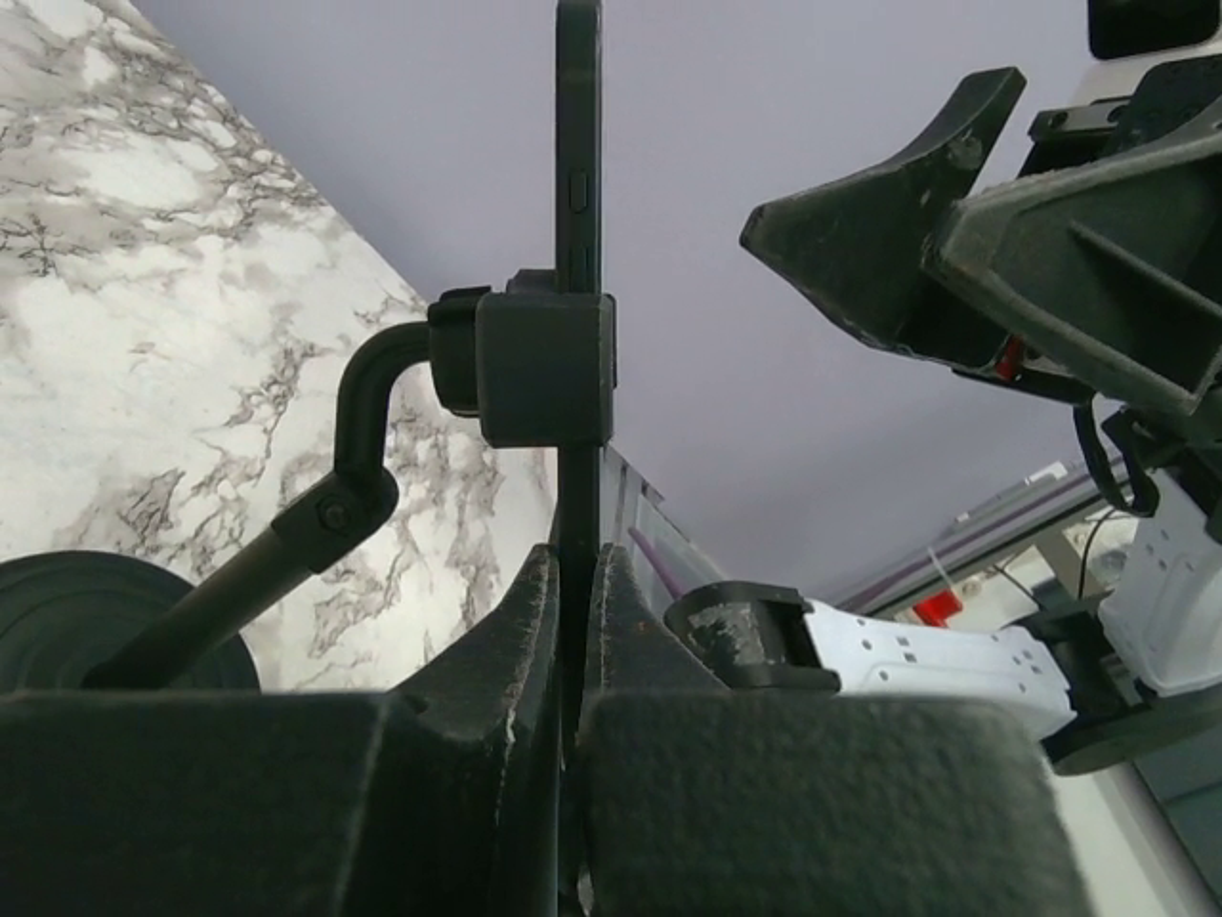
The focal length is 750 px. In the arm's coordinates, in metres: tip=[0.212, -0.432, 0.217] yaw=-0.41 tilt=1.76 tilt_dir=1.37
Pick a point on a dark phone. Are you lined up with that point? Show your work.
Dark phone: pixel (579, 81)
Spot straight below the gripper: (89, 898)
Offset right in the image ~ -0.062 m (measured parallel to the ground, though from here the point appears right of the landing spot)
Offset up in the image ~ 0.025 m
Image right, in the arm's axes = (cos(yaw), sin(yaw)) = (cos(-0.41), sin(-0.41)) = (0.917, -0.399)
Image up, in the arm's axes = (-sin(yaw), cos(yaw)) = (0.399, 0.917)
Move = offset right * image right + offset up * image up = -0.062 * (0.917, -0.399) + 0.025 * (0.399, 0.917) = (-0.047, 0.048) m
New position = tip + move = (0.212, -0.432) + (-0.047, 0.048) = (0.165, -0.384) m
Distance to move = sqrt((-0.047)**2 + 0.048**2) = 0.067 m
Lined up (within 0.02 m)? 0.067 >= 0.02, so no
